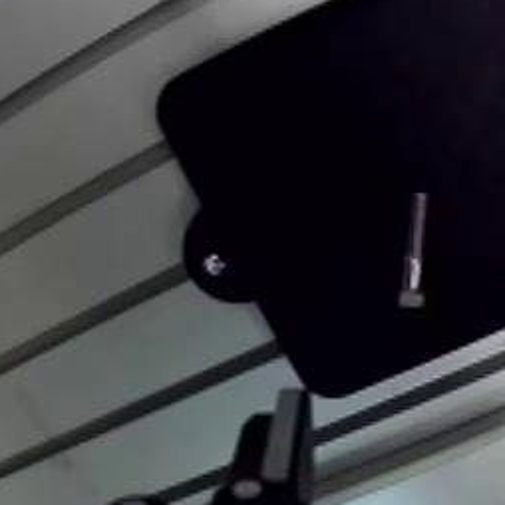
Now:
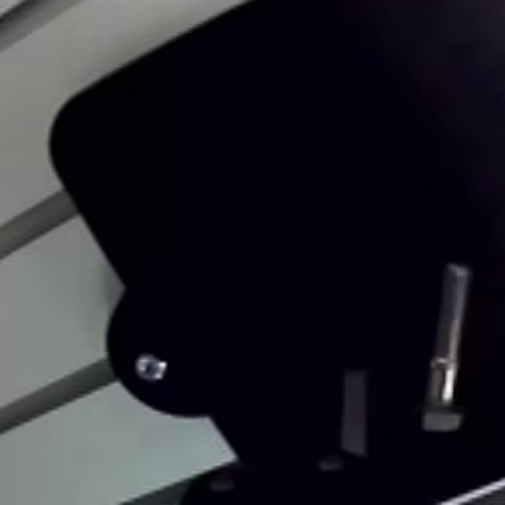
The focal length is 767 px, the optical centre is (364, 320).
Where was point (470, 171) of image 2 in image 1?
[428, 131]
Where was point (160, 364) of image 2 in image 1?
[221, 264]
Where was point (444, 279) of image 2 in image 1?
[411, 203]
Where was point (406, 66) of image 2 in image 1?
[386, 63]
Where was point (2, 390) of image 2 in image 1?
[101, 290]
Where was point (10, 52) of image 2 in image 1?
[128, 51]
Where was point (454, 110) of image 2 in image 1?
[416, 91]
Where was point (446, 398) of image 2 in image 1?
[413, 285]
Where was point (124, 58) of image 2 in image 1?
[205, 57]
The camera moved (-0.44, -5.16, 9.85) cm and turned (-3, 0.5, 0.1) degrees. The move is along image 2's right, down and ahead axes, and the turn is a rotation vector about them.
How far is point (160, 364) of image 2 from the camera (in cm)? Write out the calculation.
In image 1: (221, 264)
Lens distortion: too large to triangulate
Depth by eye ≈ 21.0 cm
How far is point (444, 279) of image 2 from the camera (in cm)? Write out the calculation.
In image 1: (411, 203)
Lens distortion: small
Without the rotation = (411, 203) rotated by (3, -0.5, -0.1) degrees = (404, 162)
Disparity in y = 162 − 279 = -117 px
Pixels from centre = 162 − 320 = -158 px
Depth = (focal length × move down − pixels from centre × move ahead) / disparity = (767 × (-5.16) − (-158) × 9.85) / (-117) = (-3957.72 − (-1556.3)) / (-117) = -2401.42 / (-117) = 20.5 cm
